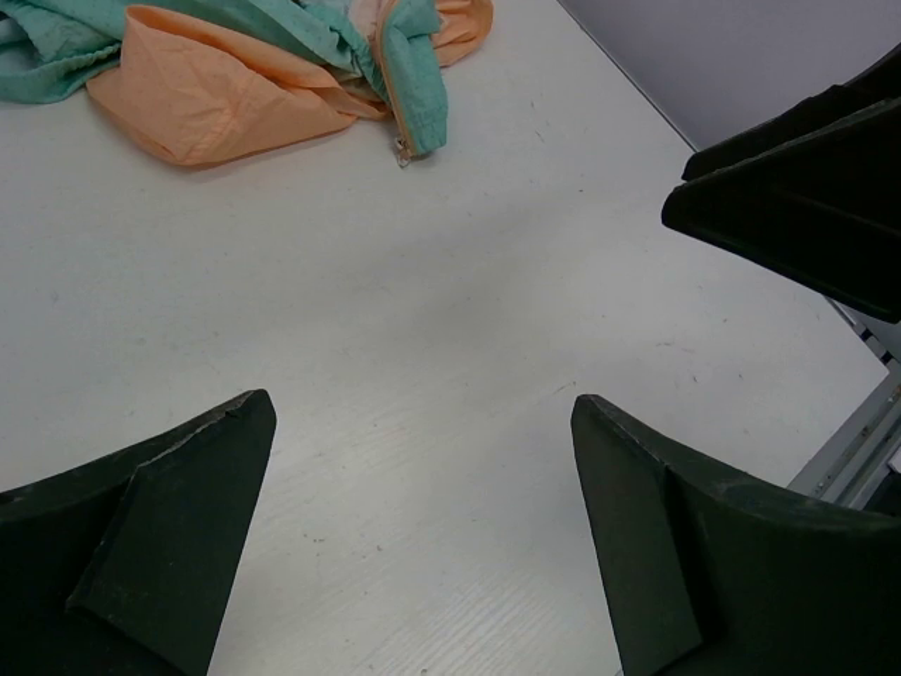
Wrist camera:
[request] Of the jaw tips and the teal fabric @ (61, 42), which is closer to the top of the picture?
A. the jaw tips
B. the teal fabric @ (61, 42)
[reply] B
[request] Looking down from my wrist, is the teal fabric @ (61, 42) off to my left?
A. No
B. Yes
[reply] B
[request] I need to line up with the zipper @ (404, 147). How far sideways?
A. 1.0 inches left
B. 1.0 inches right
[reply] A
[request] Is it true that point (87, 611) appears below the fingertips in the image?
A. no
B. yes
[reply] B
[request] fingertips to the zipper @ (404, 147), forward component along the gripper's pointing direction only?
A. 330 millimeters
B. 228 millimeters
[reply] A
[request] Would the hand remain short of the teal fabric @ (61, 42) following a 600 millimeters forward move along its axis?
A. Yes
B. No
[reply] B
